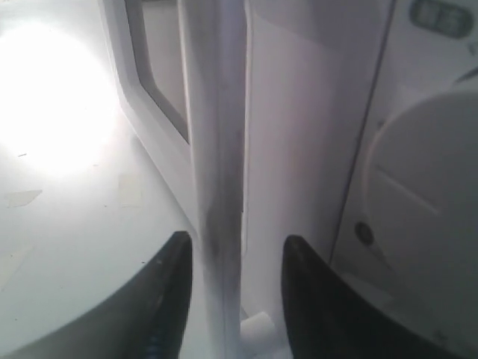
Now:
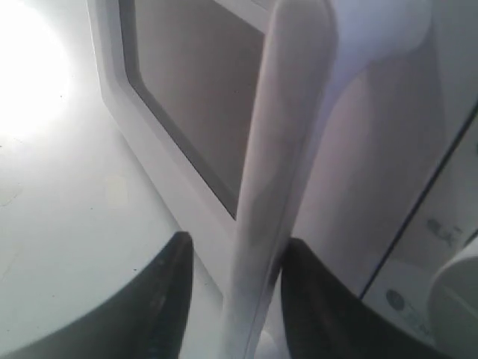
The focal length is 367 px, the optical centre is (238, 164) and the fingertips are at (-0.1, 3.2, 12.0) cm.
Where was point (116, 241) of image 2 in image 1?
[125, 236]
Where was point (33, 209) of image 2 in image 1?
[51, 208]
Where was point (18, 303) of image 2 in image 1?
[27, 296]
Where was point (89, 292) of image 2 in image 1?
[96, 286]
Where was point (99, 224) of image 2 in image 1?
[111, 219]
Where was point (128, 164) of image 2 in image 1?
[144, 165]
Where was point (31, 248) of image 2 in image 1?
[45, 245]
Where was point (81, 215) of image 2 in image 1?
[95, 212]
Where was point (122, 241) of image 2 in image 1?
[131, 236]
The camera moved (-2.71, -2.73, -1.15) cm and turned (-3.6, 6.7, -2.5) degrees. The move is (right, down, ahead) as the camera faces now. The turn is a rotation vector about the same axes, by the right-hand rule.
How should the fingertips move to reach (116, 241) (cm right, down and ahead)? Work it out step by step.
Same point in image 1: (125, 236)
Lens distortion: small
Without the rotation = (125, 236) rotated by (3.6, -6.7, 2.5) degrees = (75, 209)
Disparity in x = 75 − 116 = -41 px
Pixels from centre = 75 − 238 = -163 px
Depth = (focal length × move right − pixels from centre × move ahead) ÷ disparity = (367 × (-2.71) − (-163) × (-1.15)) ÷ (-41) = (-994.57 − 187.45) ÷ (-41) = -1182.02 ÷ (-41) = 28.8 cm
Right of the camera = (x − centre x) × depth ÷ focal length = (116 − 238) × 28.8 ÷ 367 = -9.6 cm
Down from the camera = (y − centre y) × depth ÷ focal length = (241 − 164) × 28.8 ÷ 367 = 6.0 cm
Offset = (right, down, depth) − fingertips = (-9.6, 6.0, 28.8) − (-0.1, 3.2, 12.0) = (-9.5, 2.8, 16.8) cm
Between the fingers? no
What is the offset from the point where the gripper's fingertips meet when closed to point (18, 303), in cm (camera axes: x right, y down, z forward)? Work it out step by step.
Same point in image 1: (27, 296)
Lens distortion: small
Without the rotation = (27, 296) rotated by (3.6, -6.7, 2.5) degrees = (-35, 269)
Disparity in x = -35 − 18 = -53 px
Pixels from centre = -35 − 238 = -273 px
Depth = (focal length × move right − pixels from centre × move ahead) ÷ disparity = (367 × (-2.71) − (-273) × (-1.15)) ÷ (-53) = (-994.57 − 313.95) ÷ (-53) = -1308.52 ÷ (-53) = 24.7 cm
Right of the camera ≈ -14.6 cm
Down from the camera ≈ 9.3 cm
Offset = (right, down, depth) − fingertips = (-14.6, 9.3, 24.7) − (-0.1, 3.2, 12.0) = (-14.5, 6.1, 12.7) cm
Between the fingers? no
